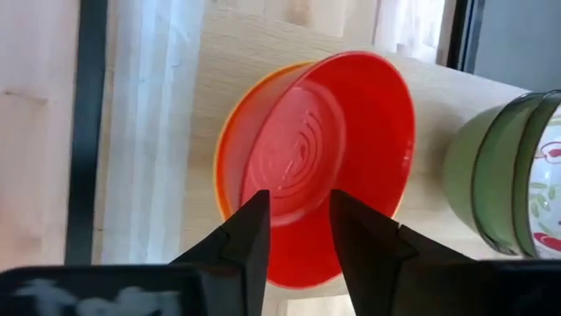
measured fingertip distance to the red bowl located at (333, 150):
8.4 cm
